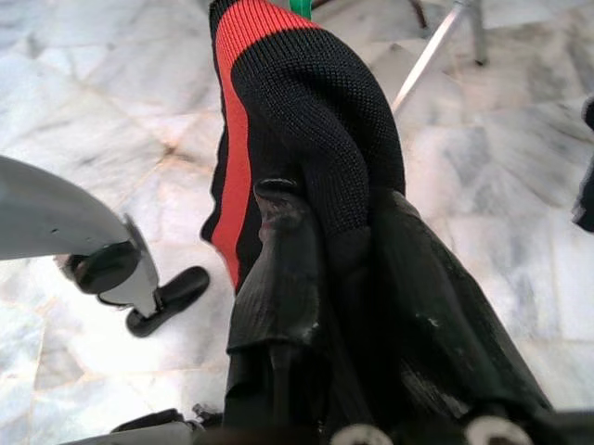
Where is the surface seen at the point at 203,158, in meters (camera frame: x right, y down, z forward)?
(-0.250, -0.154, 0.998)

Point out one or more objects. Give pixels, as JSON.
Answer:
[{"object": "red-striped hem", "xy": [244, 121]}]

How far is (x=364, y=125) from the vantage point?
8.3cm

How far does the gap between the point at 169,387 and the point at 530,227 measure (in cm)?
86.2

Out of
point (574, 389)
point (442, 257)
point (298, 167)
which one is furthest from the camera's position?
point (574, 389)

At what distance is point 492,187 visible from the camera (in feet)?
2.954

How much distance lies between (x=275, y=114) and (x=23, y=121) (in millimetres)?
1278

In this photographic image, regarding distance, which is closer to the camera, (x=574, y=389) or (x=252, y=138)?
(x=252, y=138)

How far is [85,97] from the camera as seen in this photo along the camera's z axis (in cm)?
109.6

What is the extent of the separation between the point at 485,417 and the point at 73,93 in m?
1.317

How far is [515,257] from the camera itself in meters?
0.827

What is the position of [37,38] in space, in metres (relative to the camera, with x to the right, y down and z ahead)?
(-0.841, -0.577, 1.211)

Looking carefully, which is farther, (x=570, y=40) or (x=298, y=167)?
(x=570, y=40)

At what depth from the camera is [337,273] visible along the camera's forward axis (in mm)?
70

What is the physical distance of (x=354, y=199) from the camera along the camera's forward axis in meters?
0.075

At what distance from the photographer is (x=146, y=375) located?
2.537 ft

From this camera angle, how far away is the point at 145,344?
0.799m

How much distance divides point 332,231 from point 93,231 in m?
0.392
